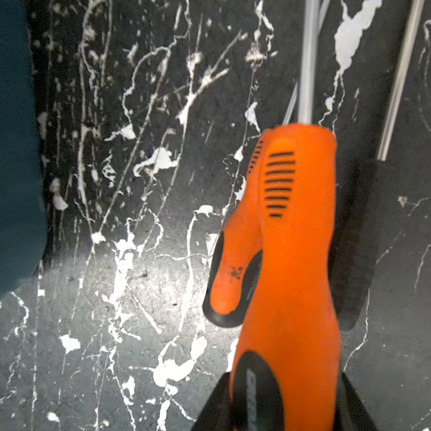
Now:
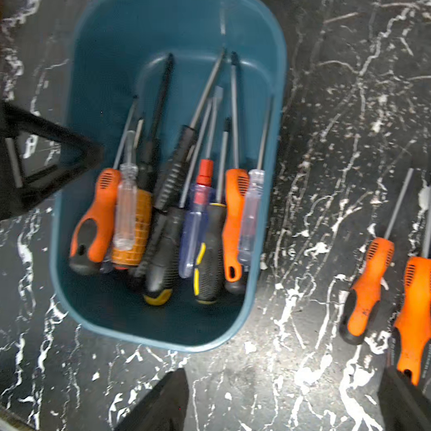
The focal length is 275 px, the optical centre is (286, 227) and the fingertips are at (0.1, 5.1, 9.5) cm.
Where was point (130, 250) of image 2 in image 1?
out of view
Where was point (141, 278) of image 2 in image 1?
out of view
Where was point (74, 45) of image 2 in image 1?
out of view
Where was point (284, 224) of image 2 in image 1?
[84, 115]
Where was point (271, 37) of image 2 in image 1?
out of view
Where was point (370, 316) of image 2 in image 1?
[245, 279]
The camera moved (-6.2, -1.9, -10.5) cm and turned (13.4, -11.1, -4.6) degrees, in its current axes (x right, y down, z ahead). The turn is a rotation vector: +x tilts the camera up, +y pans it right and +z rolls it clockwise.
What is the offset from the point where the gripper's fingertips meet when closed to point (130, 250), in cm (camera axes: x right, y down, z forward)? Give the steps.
Same point in image 1: out of view, so can't triangulate
Depth by eye: about 23.3 cm
Right of the camera = (x - centre x) * depth / focal length = (130 - 286) * 23.3 / 275 = -13.2 cm
Down from the camera = (y - centre y) * depth / focal length = (250 - 227) * 23.3 / 275 = 1.9 cm
From the fingertips = (right, down, depth) - fingertips = (-13.2, 1.9, 23.3) - (0.1, 5.1, 9.5) = (-13.3, -3.2, 13.8) cm
Would closing now pinch that exact spot? no
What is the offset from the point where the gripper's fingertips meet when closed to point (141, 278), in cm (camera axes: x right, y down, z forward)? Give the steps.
Same point in image 1: out of view, so can't triangulate
Depth by eye: about 25.6 cm
Right of the camera: about -13.5 cm
Down from the camera: about 4.4 cm
From the fingertips = (right, down, depth) - fingertips = (-13.5, 4.4, 25.6) - (0.1, 5.1, 9.5) = (-13.6, -0.7, 16.1) cm
Would closing now pinch that exact spot? no
